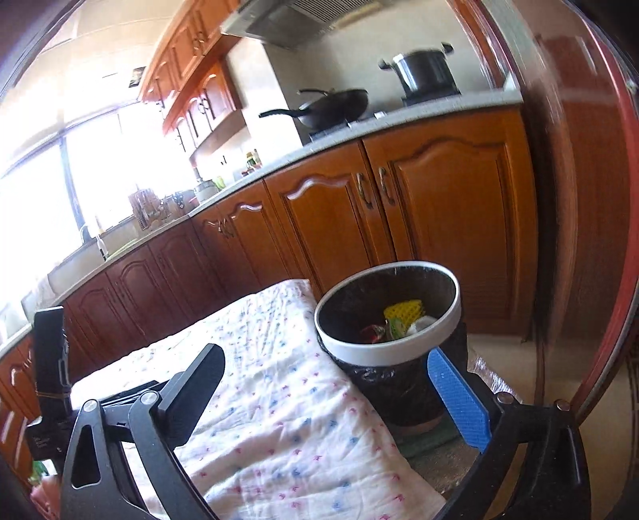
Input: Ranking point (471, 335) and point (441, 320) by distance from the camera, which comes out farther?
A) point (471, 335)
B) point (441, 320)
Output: A
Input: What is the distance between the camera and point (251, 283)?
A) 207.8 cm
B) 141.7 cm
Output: B
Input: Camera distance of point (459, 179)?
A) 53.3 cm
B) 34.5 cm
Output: A
